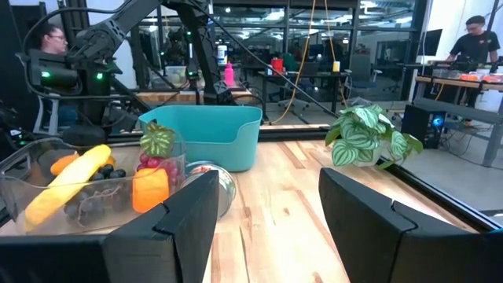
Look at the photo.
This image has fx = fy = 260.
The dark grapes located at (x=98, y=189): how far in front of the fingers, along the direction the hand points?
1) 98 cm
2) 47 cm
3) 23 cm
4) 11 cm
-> 3)
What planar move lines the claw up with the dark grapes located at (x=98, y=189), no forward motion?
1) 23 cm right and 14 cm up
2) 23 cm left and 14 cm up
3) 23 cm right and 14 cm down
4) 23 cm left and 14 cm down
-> 4)
